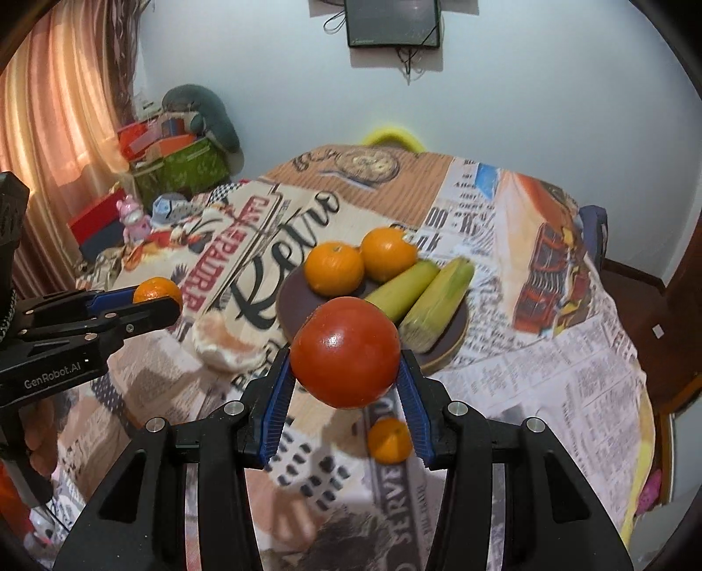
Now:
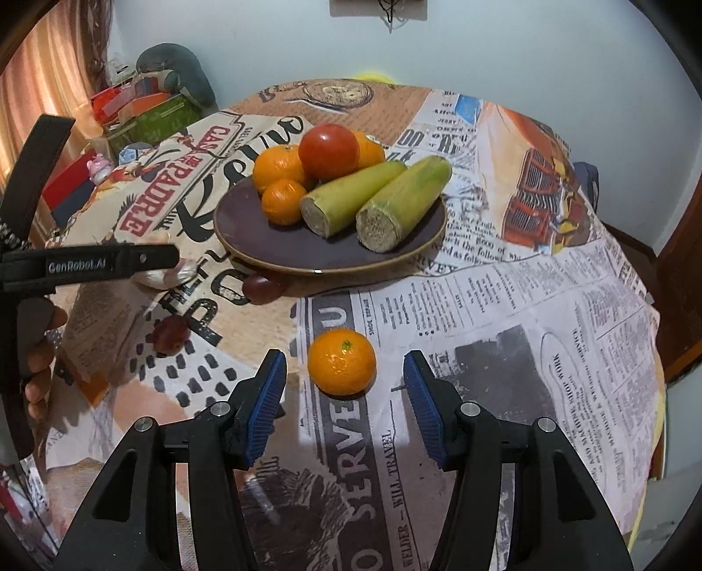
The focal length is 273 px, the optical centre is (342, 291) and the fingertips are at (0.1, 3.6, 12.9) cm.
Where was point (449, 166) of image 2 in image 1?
[473, 264]
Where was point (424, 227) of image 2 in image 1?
[451, 324]
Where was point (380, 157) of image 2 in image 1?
[415, 257]
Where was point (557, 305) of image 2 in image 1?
[551, 385]
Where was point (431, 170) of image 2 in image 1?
[459, 276]
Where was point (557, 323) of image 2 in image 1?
[549, 400]
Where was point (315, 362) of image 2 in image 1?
[371, 440]
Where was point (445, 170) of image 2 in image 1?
[470, 273]
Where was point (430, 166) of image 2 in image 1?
[458, 272]
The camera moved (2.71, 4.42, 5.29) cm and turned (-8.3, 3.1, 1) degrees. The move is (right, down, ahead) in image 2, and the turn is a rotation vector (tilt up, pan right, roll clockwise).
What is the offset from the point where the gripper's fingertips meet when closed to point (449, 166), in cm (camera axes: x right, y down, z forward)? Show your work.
Same point in image 1: (473, 264)
Lens distortion: too large to triangulate
Depth ≈ 20.5 cm
Right of the camera ≈ 9.2 cm
Down from the camera ≈ -10.8 cm
From the fingertips = (right, down, depth) - fingertips = (9.2, -10.8, 20.5) - (0.1, 3.6, 12.9) = (9.1, -14.4, 7.6) cm
Between the fingers? no
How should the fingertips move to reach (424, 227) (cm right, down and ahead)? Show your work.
Same point in image 1: (451, 324)
Lens distortion: too large to triangulate
Depth ≈ 18.7 cm
Right of the camera ≈ 5.9 cm
Down from the camera ≈ -4.6 cm
From the fingertips = (right, down, depth) - fingertips = (5.9, -4.6, 18.7) - (0.1, 3.6, 12.9) = (5.8, -8.2, 5.8) cm
Between the fingers? no
